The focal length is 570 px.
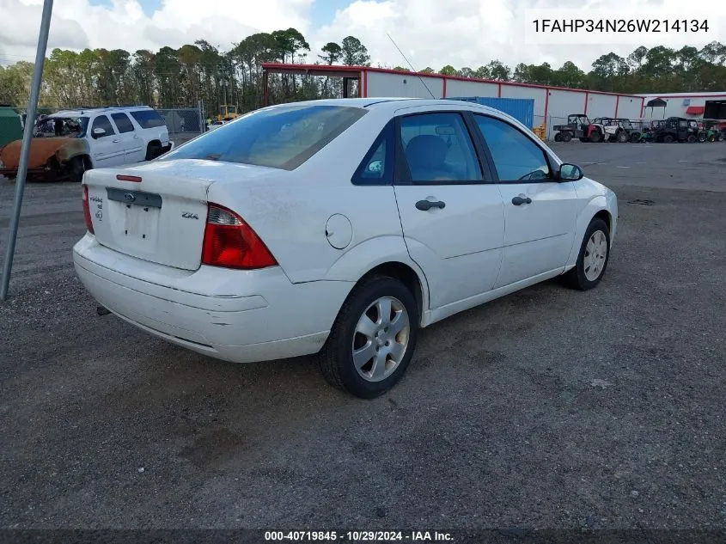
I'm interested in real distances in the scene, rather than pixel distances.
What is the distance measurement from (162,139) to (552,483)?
635 inches

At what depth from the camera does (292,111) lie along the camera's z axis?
369cm

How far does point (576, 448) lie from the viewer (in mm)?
2795

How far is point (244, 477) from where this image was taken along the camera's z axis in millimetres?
2590

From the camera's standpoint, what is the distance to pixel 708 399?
10.7ft

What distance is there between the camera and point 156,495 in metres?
2.46

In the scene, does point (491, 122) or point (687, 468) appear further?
point (491, 122)

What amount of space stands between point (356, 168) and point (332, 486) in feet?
5.27

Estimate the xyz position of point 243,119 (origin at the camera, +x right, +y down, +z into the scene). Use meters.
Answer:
(-0.82, -1.05, 3.92)

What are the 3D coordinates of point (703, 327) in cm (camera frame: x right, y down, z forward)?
(263, 43, 438)

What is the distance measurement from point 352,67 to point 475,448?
2693 centimetres

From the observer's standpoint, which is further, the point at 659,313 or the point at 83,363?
the point at 659,313

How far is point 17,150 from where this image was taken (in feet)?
44.8

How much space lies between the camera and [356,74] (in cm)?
2792

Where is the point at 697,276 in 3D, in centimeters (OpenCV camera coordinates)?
(343, 4, 583)

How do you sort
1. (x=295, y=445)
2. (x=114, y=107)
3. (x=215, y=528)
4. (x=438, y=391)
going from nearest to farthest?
(x=215, y=528) → (x=295, y=445) → (x=438, y=391) → (x=114, y=107)

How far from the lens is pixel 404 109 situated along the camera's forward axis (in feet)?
11.4

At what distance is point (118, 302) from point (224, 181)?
3.29ft

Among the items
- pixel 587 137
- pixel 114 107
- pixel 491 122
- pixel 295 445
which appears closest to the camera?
pixel 295 445

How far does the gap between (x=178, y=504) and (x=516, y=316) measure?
3078mm

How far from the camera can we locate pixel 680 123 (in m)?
40.2

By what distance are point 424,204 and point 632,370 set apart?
175 cm

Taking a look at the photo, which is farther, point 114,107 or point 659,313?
point 114,107
